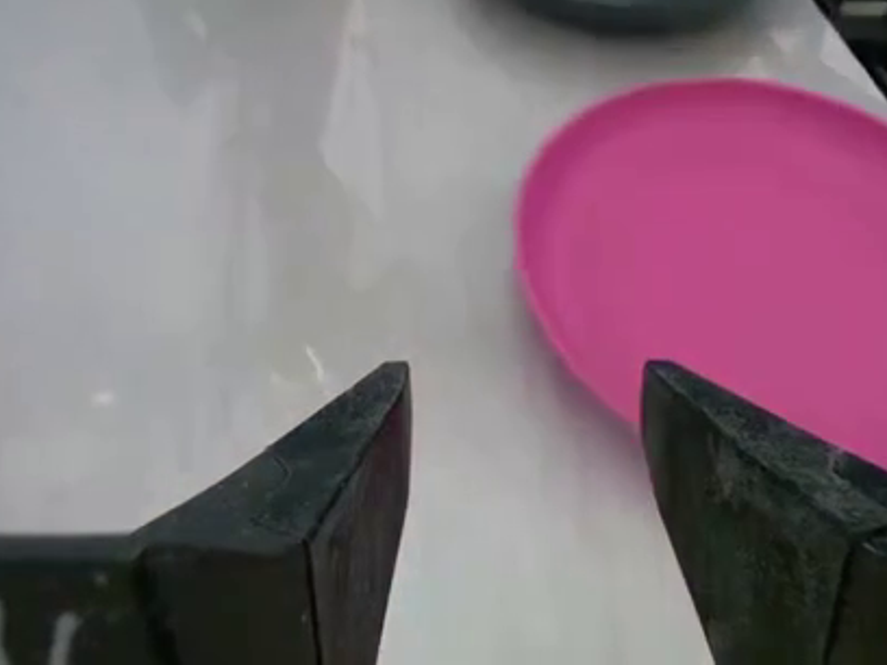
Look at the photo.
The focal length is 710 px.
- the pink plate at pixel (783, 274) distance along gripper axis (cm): 17.2
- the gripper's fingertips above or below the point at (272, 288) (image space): below
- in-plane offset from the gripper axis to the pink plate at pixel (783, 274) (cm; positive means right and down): [12.0, 4.0]
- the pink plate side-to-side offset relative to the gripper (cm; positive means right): 12.0
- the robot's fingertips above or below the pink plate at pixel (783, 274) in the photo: below
